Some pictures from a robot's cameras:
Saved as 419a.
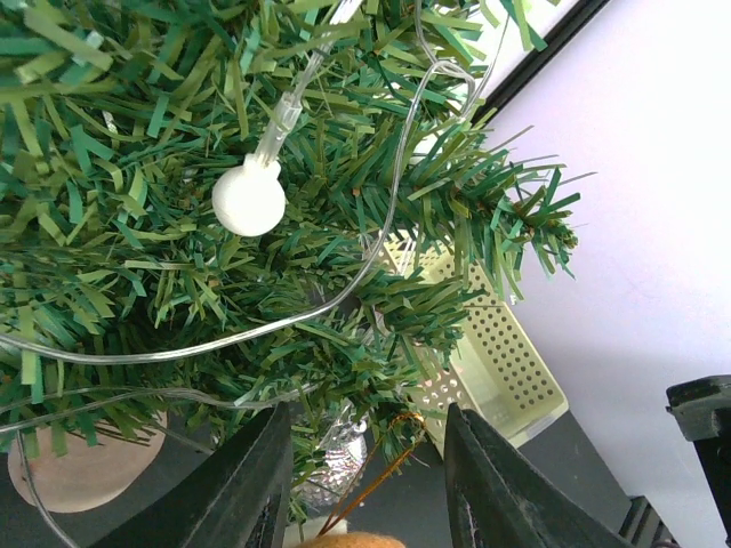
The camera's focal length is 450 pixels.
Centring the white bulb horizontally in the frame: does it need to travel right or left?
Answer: right
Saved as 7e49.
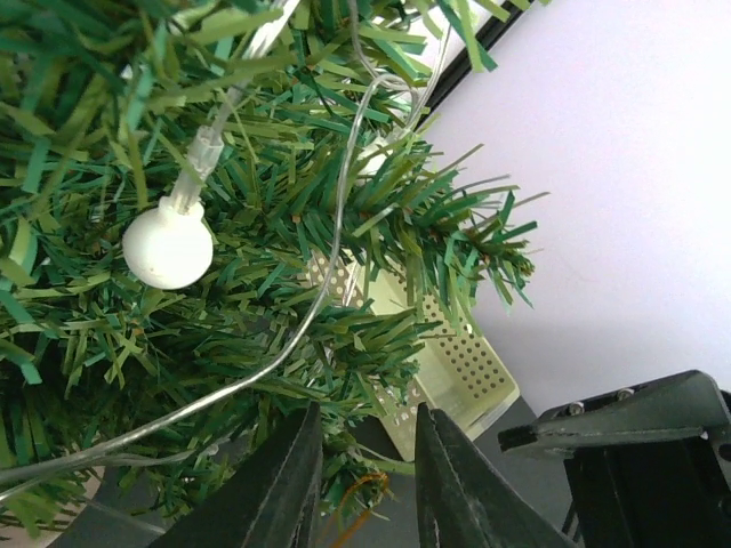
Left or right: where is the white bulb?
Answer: left
